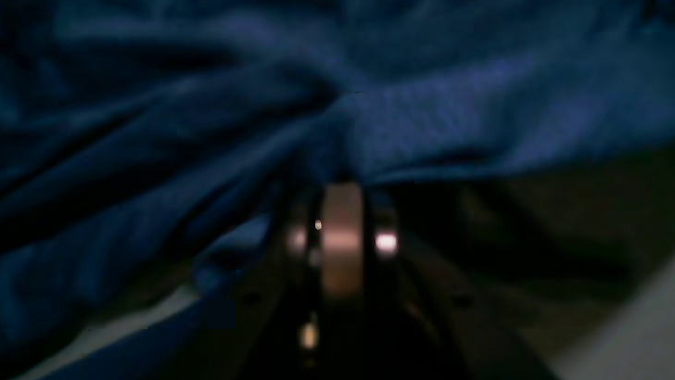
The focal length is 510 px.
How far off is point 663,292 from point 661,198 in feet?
0.101

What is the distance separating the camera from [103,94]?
266 millimetres

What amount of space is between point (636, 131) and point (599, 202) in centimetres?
2.3

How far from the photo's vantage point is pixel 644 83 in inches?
6.09

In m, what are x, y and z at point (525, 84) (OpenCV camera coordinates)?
(0.059, -0.032, 0.162)

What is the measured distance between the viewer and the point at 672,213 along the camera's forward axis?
0.490 ft

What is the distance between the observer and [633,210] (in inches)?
5.92

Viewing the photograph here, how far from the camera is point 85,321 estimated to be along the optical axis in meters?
0.221

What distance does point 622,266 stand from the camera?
0.496 ft

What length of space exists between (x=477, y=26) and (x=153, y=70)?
146 millimetres

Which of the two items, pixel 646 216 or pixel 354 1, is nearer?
pixel 646 216

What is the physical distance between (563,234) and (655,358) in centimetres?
4.8

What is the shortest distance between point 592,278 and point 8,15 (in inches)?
13.70

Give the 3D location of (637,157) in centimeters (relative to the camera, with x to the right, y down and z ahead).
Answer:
(9.2, -1.0, 15.4)

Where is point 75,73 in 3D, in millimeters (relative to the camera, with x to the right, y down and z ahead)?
(-138, -60, 282)

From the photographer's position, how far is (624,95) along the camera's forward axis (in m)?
0.155

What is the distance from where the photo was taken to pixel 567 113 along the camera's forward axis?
6.19 inches

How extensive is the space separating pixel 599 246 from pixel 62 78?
0.277m

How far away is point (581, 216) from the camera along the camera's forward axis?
15.5 centimetres
